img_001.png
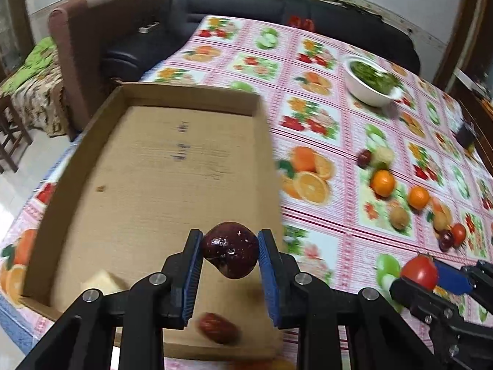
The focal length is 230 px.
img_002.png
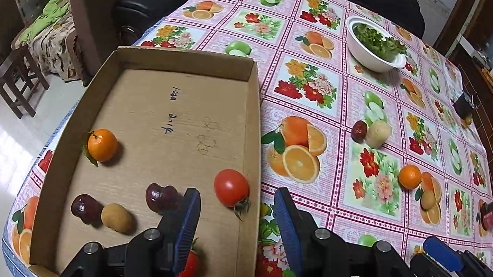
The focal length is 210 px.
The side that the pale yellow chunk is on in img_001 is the left.
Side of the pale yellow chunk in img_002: right.
